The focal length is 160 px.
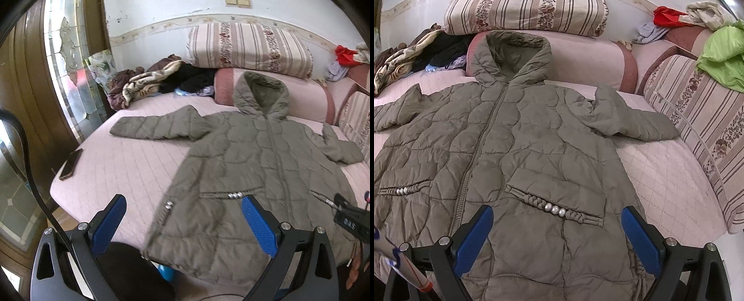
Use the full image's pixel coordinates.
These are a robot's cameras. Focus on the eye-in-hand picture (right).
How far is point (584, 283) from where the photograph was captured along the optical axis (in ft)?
0.468

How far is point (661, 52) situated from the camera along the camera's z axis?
1.955ft

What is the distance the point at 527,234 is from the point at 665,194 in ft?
0.999

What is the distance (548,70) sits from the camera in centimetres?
51.2

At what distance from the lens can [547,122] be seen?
0.366 m

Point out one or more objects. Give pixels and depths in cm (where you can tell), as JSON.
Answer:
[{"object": "striped cushion", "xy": [720, 142]}, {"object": "striped pillow", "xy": [523, 5]}, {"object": "long olive quilted coat", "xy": [518, 147], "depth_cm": 28.1}]

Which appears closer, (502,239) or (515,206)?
(502,239)

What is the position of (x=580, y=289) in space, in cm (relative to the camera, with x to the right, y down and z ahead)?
(2.6, 16.1, 13.8)

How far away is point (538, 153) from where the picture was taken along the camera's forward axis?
273 millimetres

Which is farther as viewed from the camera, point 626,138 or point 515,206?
point 626,138

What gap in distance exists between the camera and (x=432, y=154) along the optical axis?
0.747ft

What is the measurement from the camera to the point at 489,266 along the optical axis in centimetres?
13.3

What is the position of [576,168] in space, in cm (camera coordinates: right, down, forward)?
(2.8, 2.8, 25.8)

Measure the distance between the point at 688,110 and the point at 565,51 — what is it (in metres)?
0.549

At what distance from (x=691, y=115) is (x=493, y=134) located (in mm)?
647

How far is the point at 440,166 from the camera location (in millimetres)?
217

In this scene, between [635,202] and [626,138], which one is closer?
[635,202]

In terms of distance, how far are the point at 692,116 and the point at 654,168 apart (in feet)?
1.052
